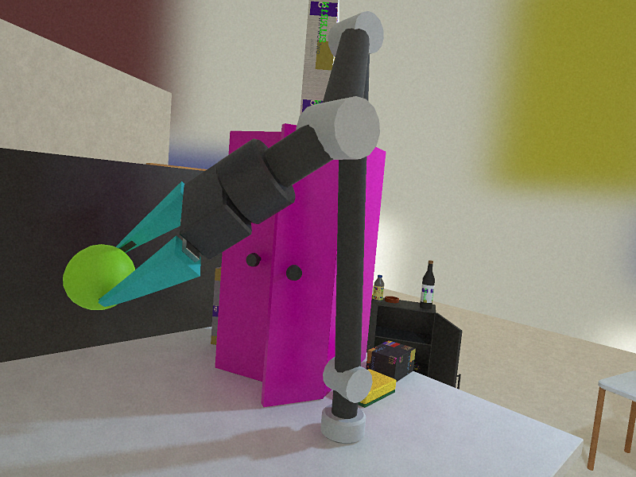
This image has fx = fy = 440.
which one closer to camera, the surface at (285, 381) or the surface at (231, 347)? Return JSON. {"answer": "surface at (285, 381)"}
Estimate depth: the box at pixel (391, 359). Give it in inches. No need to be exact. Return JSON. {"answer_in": 36}
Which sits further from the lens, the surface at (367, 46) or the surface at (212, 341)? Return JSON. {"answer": "surface at (212, 341)"}
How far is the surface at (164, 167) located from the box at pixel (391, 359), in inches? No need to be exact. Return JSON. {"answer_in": 32}
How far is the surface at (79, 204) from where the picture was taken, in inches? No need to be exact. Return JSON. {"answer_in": 44}
